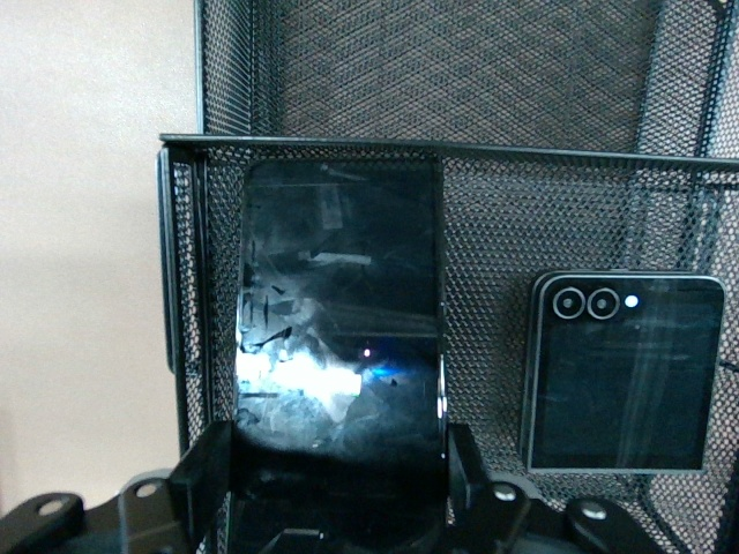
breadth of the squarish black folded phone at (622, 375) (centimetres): 7.3
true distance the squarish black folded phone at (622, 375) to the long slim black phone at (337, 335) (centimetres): 11.4
